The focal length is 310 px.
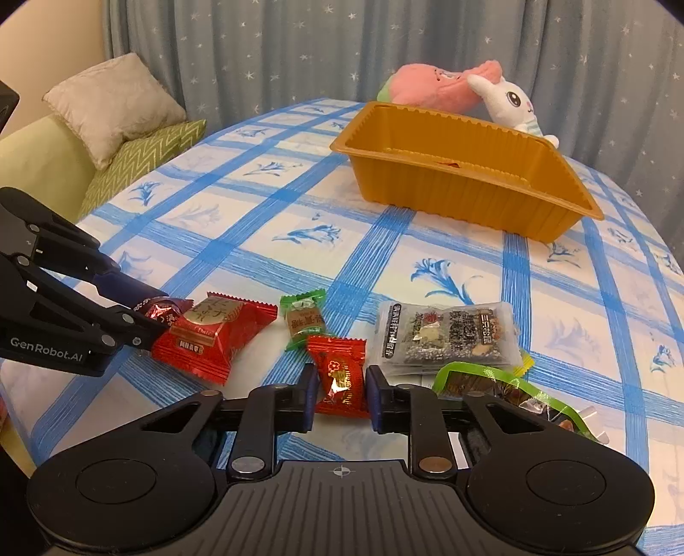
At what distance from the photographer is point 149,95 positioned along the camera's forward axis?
2.669 ft

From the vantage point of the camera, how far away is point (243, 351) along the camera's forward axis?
183 millimetres

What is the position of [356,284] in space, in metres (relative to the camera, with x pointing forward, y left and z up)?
(0.229, -0.011, 0.008)

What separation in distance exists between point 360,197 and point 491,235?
139 millimetres

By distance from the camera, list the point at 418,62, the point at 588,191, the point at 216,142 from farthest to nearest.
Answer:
1. the point at 418,62
2. the point at 216,142
3. the point at 588,191

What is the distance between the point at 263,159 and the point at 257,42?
2.119ft

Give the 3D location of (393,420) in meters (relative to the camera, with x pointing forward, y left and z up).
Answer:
(0.091, -0.016, -0.038)

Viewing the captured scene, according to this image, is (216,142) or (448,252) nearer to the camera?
(448,252)

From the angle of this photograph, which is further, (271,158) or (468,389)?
(271,158)

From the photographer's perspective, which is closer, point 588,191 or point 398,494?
point 398,494

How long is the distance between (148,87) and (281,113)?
72.1cm

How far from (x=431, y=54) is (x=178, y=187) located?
0.717 m

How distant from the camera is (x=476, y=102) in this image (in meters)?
0.456

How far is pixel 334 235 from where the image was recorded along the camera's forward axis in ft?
0.889

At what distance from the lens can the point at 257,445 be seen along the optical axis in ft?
0.207

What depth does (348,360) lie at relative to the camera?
14.0 cm

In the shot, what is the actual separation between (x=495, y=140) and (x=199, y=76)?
1020mm

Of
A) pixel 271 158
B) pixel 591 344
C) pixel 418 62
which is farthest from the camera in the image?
pixel 418 62

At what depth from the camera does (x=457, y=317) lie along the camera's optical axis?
0.174m

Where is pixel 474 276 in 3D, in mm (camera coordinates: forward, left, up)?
(242, -107, 16)

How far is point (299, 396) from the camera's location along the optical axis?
0.094 m

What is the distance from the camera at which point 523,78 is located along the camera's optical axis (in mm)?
522

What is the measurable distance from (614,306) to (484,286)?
0.150 m
